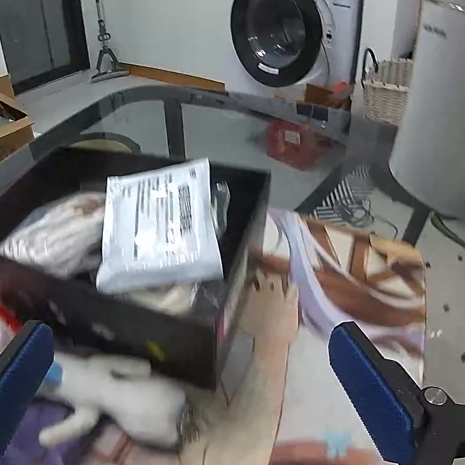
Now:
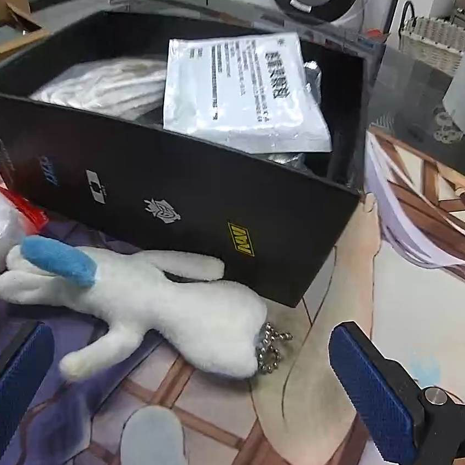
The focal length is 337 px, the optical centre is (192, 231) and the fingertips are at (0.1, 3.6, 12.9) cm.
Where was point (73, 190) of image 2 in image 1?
[43, 310]
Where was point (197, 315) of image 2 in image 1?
[133, 403]
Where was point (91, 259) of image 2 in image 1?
[59, 363]
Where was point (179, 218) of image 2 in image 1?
[115, 336]
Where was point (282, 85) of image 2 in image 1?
[188, 220]
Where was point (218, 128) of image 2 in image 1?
[136, 268]
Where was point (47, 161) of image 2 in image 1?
[22, 292]
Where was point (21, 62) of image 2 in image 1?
out of view
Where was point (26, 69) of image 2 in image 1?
out of view
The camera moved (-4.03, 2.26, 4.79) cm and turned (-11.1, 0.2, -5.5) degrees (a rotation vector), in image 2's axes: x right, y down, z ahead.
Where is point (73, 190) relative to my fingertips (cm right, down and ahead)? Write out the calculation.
Same point in image 1: (43, 310)
Lens distortion: too large to triangulate
Depth ~ 14.6 cm
Right of the camera ~ -5.5 cm
Down from the camera ~ -1.9 cm
Offset = (right, down, depth) - fingertips = (-5.5, -1.9, 14.6) - (0.1, 3.6, 12.9) = (-5.6, -5.5, 1.7) cm
Between the fingers? no
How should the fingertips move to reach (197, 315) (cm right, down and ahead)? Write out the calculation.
Same point in image 1: (133, 403)
Lens distortion: too large to triangulate
Depth ~ 12.1 cm
Right of the camera = (x - centre x) * depth / focal length = (197 - 192) * 12.1 / 337 = 0.2 cm
Down from the camera = (y - centre y) * depth / focal length = (315 - 231) * 12.1 / 337 = 3.0 cm
Offset = (right, down, depth) - fingertips = (0.2, 3.0, 12.1) - (0.1, 3.6, 12.9) = (0.1, -0.6, -0.8) cm
Between the fingers? yes
